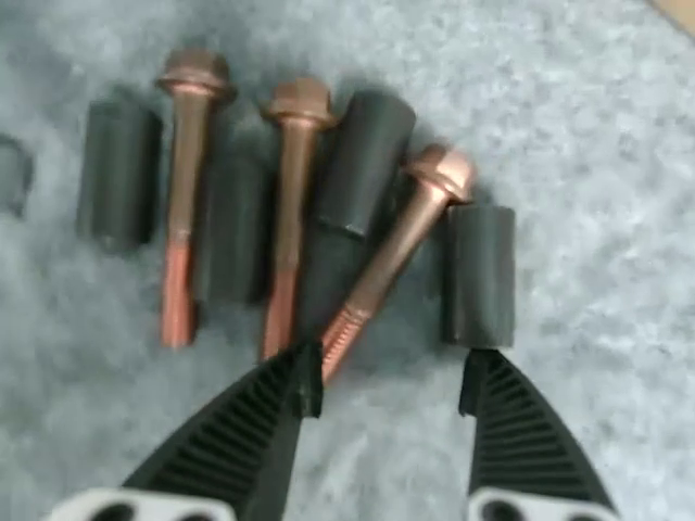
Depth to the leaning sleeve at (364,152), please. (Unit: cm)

11.6 cm

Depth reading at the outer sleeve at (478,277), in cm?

11.4 cm

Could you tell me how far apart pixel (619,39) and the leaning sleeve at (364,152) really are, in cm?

7.7 cm

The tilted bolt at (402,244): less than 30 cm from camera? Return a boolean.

True

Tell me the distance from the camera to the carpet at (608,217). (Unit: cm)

12.8 cm

